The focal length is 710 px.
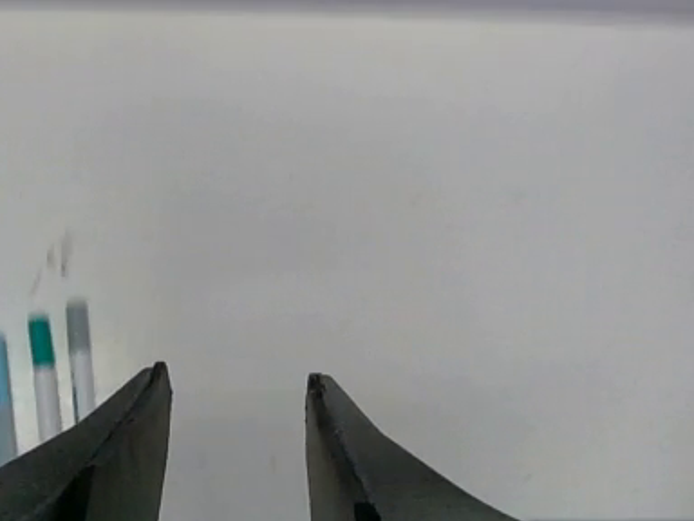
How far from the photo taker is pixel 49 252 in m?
0.43

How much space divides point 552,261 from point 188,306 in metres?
0.27

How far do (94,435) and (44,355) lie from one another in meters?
0.35

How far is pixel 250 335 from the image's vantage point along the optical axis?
0.46 metres

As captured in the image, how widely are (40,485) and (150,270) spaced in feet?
1.24

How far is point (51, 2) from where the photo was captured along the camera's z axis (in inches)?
18.21

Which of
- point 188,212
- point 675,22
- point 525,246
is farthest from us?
point 675,22

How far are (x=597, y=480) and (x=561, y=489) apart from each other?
0.098 feet

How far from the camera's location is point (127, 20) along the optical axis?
1.563 feet

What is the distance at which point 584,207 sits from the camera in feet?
1.84

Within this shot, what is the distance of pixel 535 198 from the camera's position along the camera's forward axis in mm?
549

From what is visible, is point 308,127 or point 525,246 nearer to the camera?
point 308,127

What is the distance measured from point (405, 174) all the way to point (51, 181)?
244 millimetres

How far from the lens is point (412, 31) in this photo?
21.49 inches

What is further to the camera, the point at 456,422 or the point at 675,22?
the point at 675,22

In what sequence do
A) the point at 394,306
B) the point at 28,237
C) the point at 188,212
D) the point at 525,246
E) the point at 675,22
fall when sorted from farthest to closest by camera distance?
the point at 675,22 > the point at 525,246 > the point at 394,306 > the point at 188,212 > the point at 28,237

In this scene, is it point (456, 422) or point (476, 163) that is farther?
point (476, 163)

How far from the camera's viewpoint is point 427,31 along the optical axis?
21.65 inches

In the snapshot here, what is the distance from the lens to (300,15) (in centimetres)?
52.0

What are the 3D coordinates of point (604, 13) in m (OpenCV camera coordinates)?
(0.202, -0.195, 0.599)

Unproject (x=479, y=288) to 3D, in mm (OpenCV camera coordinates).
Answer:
(93, 21, 518)

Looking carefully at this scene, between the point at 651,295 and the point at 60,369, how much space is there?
43.3cm

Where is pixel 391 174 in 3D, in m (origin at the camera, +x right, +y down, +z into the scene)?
(0.030, -0.060, 0.515)
